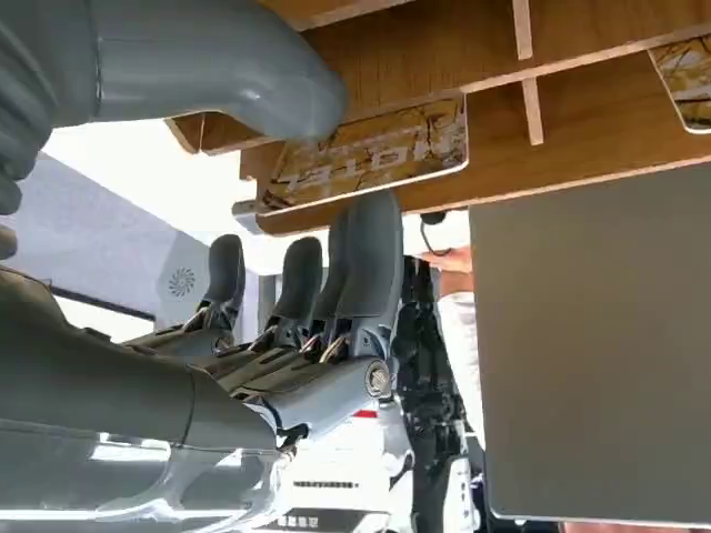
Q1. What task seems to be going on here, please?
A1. Handling cards at a wooden rack

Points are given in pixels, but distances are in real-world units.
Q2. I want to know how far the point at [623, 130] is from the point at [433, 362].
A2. 80.2 inches

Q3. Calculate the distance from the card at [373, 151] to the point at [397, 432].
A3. 76.0 inches

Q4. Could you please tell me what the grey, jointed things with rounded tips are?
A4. Robot hand fingers

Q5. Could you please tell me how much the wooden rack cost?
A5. I'm sorry, but the photo can't tell me what the wooden rack cost.

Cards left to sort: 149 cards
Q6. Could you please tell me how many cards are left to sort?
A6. There are 149 cards left to sort.

